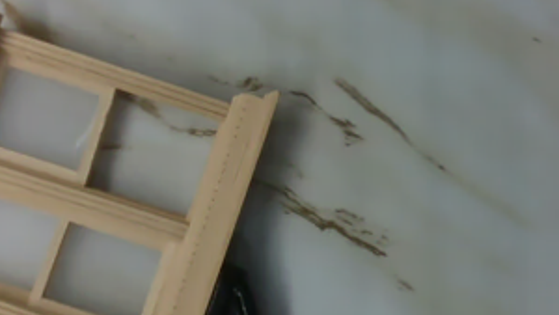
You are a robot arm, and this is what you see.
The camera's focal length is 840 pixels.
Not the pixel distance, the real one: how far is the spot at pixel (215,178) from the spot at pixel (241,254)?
approx. 45 mm
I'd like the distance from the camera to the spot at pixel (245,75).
approx. 427 mm
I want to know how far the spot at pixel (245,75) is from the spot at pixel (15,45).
approx. 113 mm
